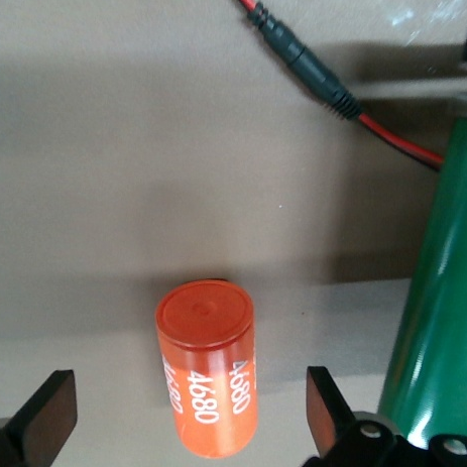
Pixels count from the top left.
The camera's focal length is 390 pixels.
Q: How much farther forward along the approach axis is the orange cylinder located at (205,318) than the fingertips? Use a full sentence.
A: The forward distance from the fingertips along the tool axis to the orange cylinder located at (205,318) is 1.6cm.
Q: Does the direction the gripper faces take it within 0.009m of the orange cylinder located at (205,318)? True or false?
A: False
